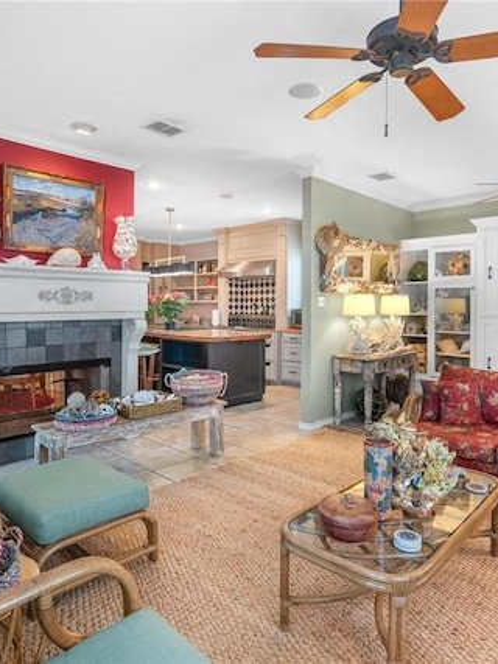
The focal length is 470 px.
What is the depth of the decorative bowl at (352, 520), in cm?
183.2
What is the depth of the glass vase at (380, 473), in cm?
203.7
